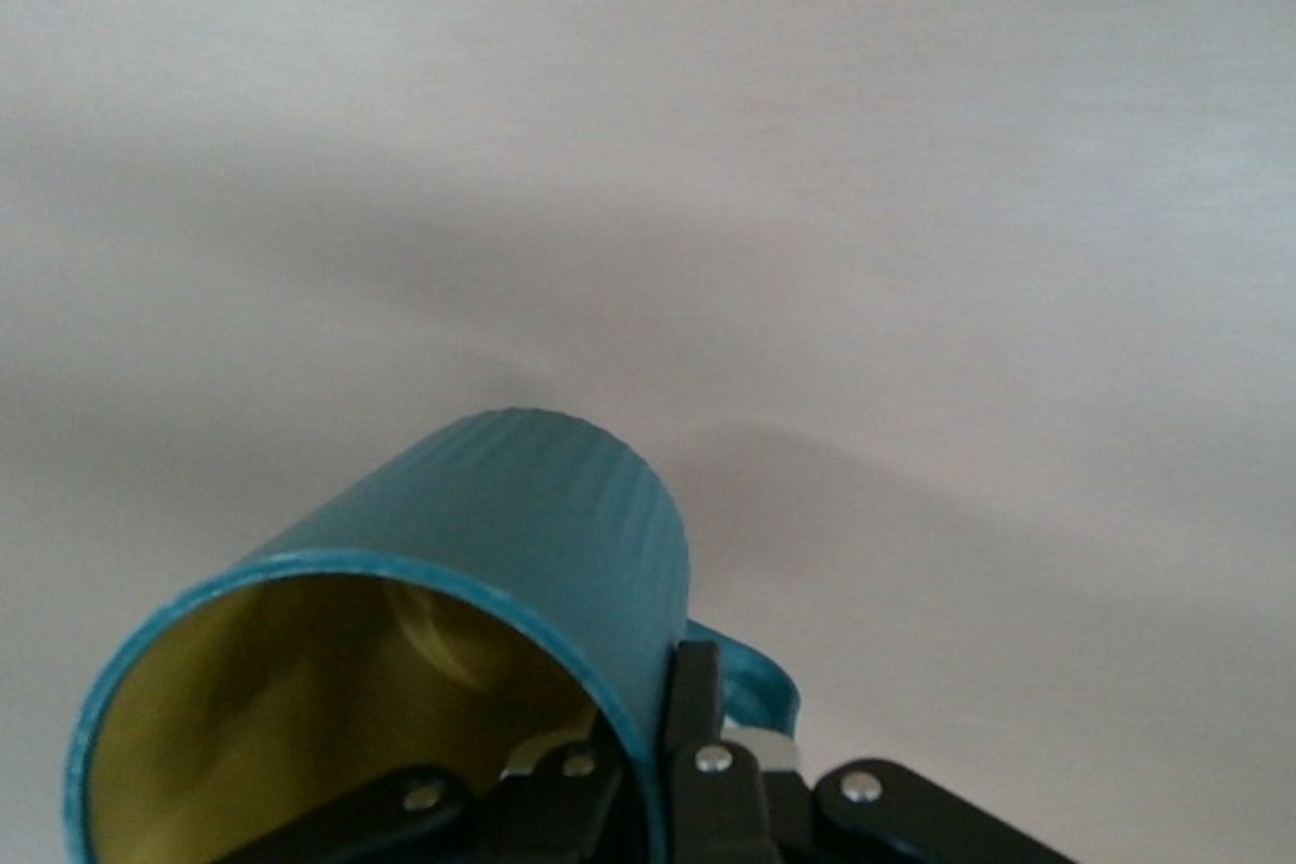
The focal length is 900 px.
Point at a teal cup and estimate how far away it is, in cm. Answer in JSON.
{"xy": [481, 601], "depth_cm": 12.0}
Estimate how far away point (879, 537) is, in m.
0.286
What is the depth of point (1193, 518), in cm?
27.2
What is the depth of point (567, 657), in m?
0.121
